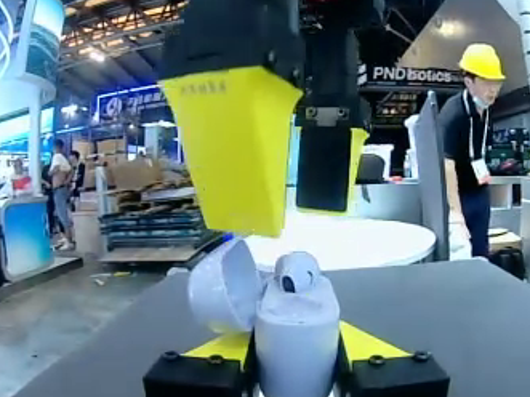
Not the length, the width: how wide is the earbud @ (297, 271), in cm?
1.4 centimetres

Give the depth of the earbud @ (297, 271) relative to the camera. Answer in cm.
10.2 centimetres

